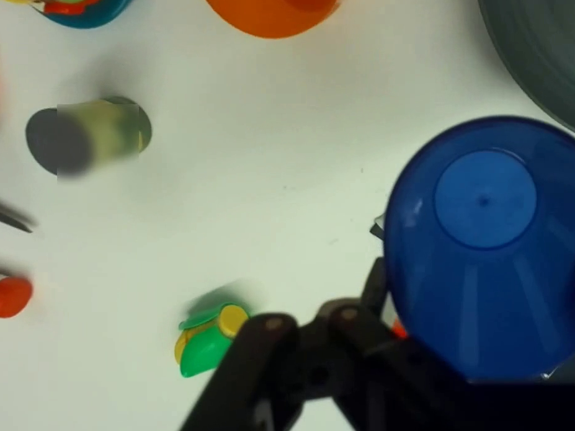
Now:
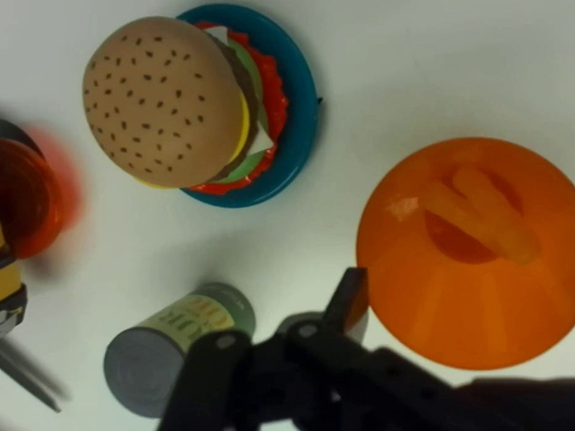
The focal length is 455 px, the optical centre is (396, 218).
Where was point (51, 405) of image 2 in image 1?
[23, 229]
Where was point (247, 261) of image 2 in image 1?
[127, 70]
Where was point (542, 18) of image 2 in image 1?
out of view
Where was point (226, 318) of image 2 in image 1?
[118, 109]
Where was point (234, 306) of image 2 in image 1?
[125, 104]
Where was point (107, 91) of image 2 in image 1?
out of view
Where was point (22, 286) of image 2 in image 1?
out of view
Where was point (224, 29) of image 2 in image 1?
out of view
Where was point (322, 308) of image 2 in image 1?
[194, 94]
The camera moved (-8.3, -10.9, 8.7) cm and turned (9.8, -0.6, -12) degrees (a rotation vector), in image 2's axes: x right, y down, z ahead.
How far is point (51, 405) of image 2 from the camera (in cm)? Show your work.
Same point in image 1: (23, 229)
Lens distortion: small
Without the rotation = (23, 229) rotated by (-9.8, 0.6, 12) degrees = (27, 229)
Parallax in y = 229 - 405 = -176 px
Pixels from centre = 229 - 218 = 11 px
Depth = (focal length * move down - pixels from centre * move ahead) / parallax = (455 * (-10.9) - 11 * 8.7) / (-176) = (-4959.5 - 95.7) / (-176) = -5055.2 / (-176) = 28.7 cm
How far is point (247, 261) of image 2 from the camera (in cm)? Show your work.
Same point in image 1: (127, 70)
Lens distortion: small
Without the rotation = (127, 70) rotated by (-9.8, 0.6, 12) degrees = (173, 104)
Parallax in y = 104 - 261 = -157 px
Pixels from centre = 104 - 218 = -114 px
Depth = (focal length * move down - pixels from centre * move ahead) / parallax = (455 * (-10.9) - (-114) * 8.7) / (-157) = (-4959.5 - (-991.8)) / (-157) = -3967.7 / (-157) = 25.3 cm
